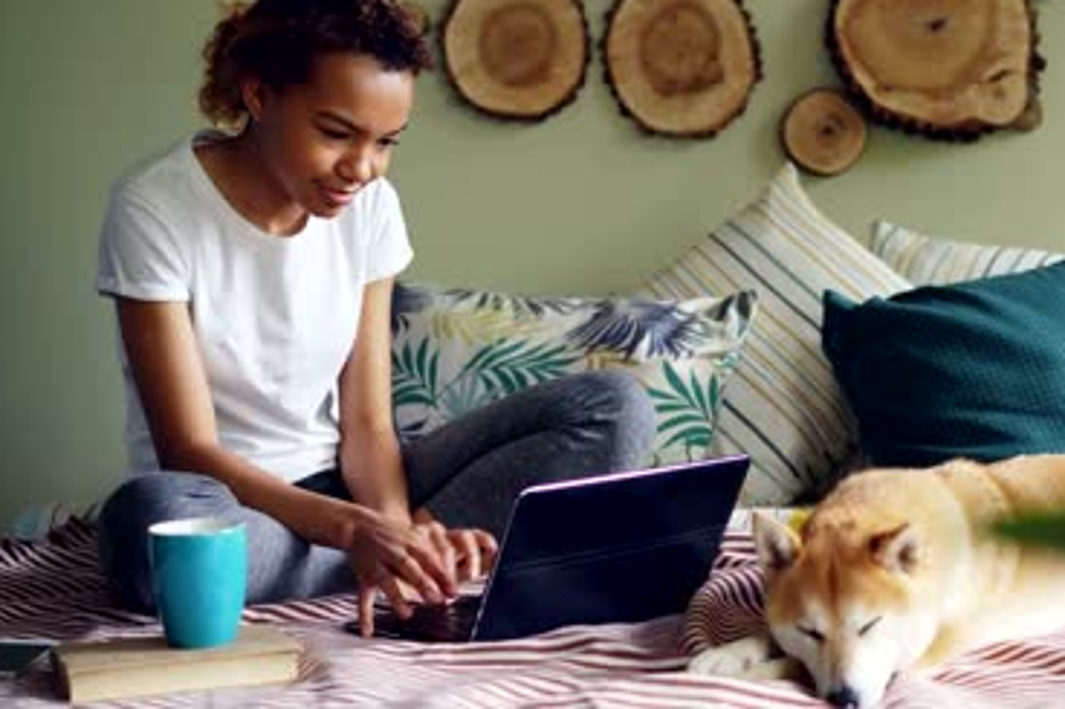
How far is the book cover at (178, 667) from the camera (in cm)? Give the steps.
Edges: (56, 674), (305, 650)
Physical span ≈ 19.7 cm
Span in pixels = sqrt((305 - 56)^2 + (674 - 650)^2) = 250 px
Focal length ≈ 1630 px
Depth = focal length * physical span / span in pixels = 1630 * 19.7 / 250 = 128.4 cm
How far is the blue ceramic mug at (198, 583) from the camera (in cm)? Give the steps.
Edges: (198, 517), (198, 648)
Physical span ≈ 10.4 cm
Span in pixels = 648 - 517 = 131 px
Depth = focal length * physical span / span in pixels = 1630 * 10.4 / 131 = 129.4 cm
